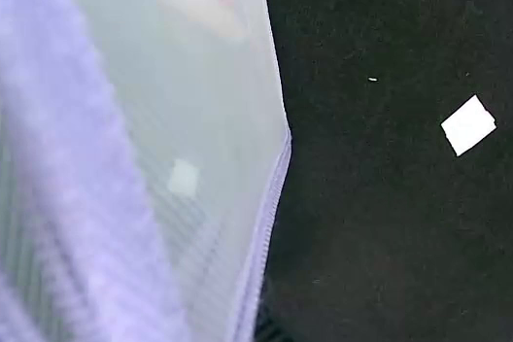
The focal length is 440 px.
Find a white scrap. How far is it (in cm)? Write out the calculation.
Position in the image: (468, 124)
Opposite edges: (455, 111), (479, 141)
Apparent size = sqrt((479 - 455)^2 + (141 - 111)^2) = 38 px
True size ≈ 2.1 cm
Distance from the camera = focal length * true size / apparent size = 440 * 2.1 / 38 = 24.3 cm
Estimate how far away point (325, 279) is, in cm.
26.2
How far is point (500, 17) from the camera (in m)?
0.22
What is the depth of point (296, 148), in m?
0.24
